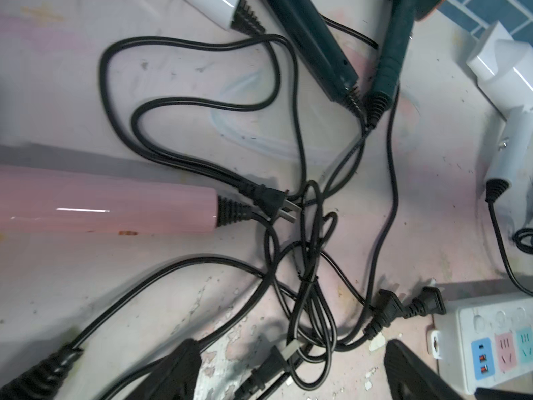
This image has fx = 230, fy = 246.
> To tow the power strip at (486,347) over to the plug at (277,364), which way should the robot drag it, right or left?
left
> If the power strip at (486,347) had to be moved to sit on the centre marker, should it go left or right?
left
